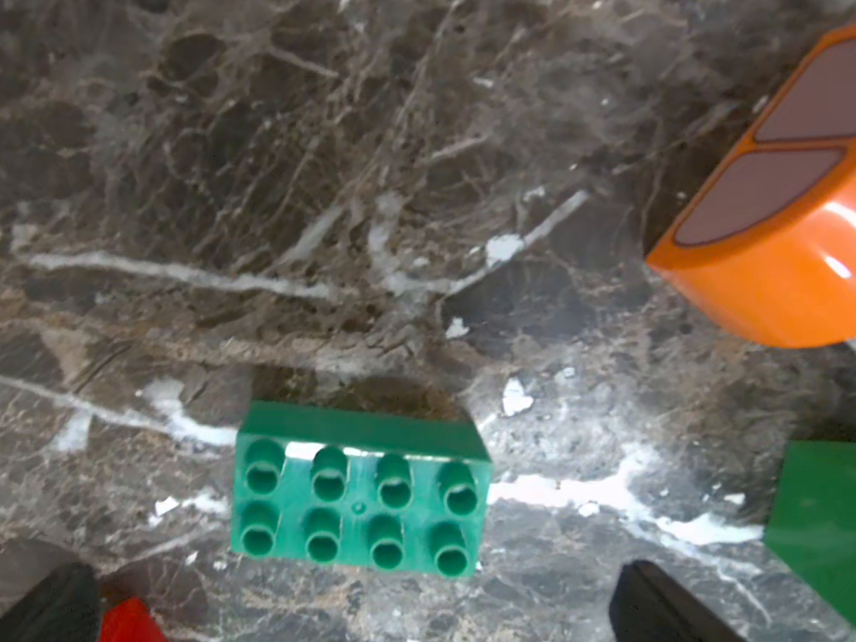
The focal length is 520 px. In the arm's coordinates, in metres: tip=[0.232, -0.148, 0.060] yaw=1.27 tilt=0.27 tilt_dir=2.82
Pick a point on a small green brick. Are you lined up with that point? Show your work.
Small green brick: at (356, 490)
Where the gripper would land: (351, 489)
Gap right in the picture ≈ 0.001 m
Gap up in the picture ≈ -0.001 m
Picture right, in the arm's axes = (cos(yaw), sin(yaw)) = (cos(1.27), sin(1.27)) = (0.296, 0.955)
Picture up, in the arm's axes = (-sin(yaw), cos(yaw)) = (-0.955, 0.296)
Move = gap right × picture right + gap up × picture up = 0.001 × (0.296, 0.955) + (-0.001) × (-0.955, 0.296) = (0.001, 0.001) m
Goal = tip + move = (0.232, -0.148) + (0.001, 0.001) = (0.233, -0.147) m
Distance to move = √(0.001² + 0.001²) = 0.001 m
Lined up (within 0.02 m)? 0.001 < 0.02, so yes
